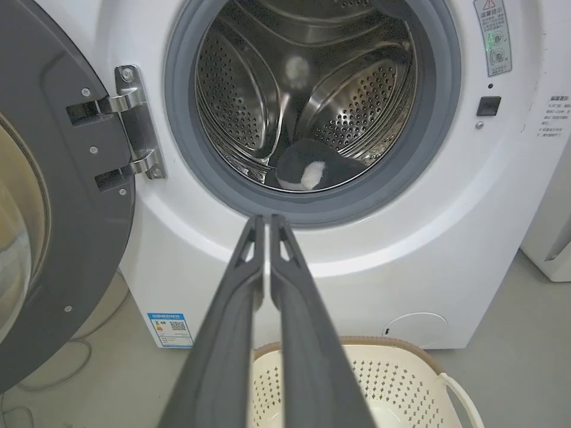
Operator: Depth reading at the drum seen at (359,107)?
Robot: The drum seen at (359,107) sits about 72 cm away.
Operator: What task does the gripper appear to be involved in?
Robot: It seems to be moving laundry between the washing machine and the basket.
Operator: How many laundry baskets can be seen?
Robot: One basket
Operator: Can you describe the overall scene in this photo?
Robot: A white front-loading appliance stands on a grey floor with its round door swung open to the left, showing a shiny metal interior with a dark and white item at the bottom. A cream basket with holes sits in front of it. A gripper with two grey fingers reaches in from the bottom of the view.
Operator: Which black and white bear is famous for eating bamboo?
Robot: The giant panda
